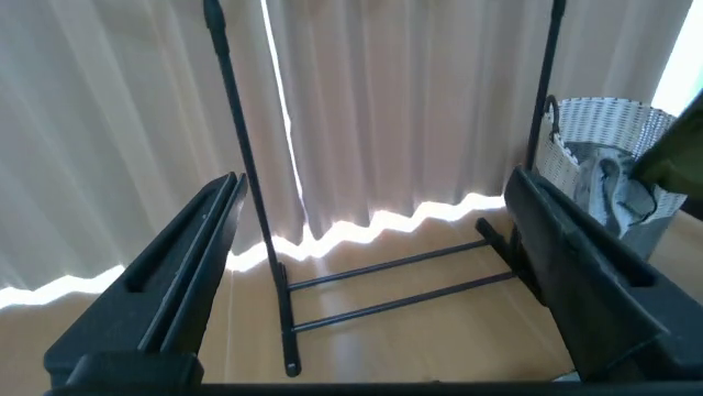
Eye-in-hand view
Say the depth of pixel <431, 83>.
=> 110.9 centimetres from the camera.
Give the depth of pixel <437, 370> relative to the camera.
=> Depth: 87.3 centimetres.
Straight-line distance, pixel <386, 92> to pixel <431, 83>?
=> Estimated: 15.2 centimetres.
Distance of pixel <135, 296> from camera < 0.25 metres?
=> Yes
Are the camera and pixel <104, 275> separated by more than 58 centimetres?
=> Yes
